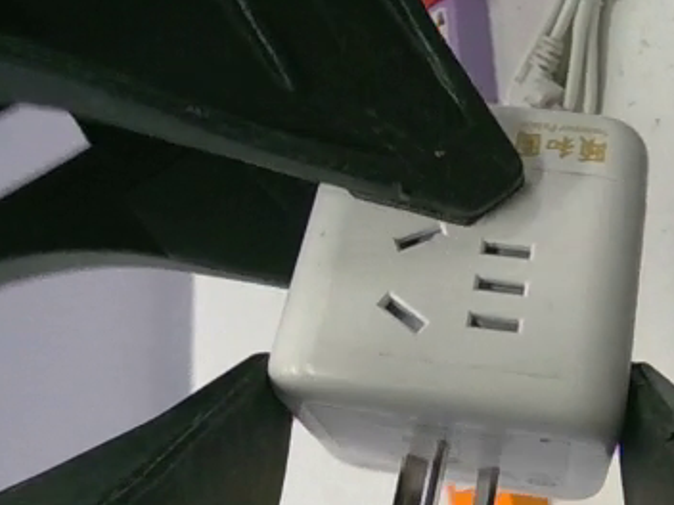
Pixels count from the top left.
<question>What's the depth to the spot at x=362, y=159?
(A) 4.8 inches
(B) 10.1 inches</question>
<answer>A</answer>
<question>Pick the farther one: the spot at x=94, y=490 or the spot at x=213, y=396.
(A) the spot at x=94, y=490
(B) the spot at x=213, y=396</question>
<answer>B</answer>
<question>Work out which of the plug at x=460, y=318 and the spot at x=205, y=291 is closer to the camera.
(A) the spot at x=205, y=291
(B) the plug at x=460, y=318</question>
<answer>B</answer>
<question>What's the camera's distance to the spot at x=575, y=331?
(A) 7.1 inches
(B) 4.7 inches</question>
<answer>B</answer>
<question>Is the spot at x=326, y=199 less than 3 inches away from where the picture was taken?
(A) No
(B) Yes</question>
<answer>A</answer>
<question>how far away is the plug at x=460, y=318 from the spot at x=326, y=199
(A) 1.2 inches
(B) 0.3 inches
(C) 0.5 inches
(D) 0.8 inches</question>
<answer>A</answer>
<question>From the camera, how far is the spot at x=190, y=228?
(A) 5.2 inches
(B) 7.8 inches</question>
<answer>B</answer>
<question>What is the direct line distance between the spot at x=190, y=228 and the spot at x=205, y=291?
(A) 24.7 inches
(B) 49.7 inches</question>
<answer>A</answer>
